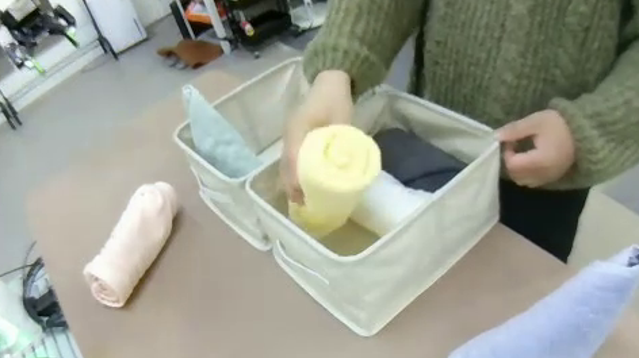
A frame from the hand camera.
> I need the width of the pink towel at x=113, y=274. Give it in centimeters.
~8.2 centimeters
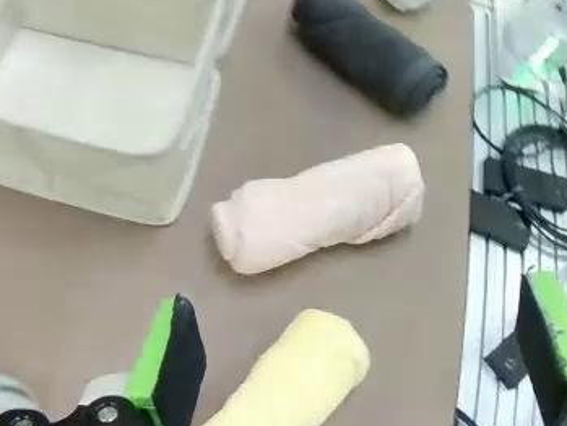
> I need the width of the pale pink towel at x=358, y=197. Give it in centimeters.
~7.7 centimeters
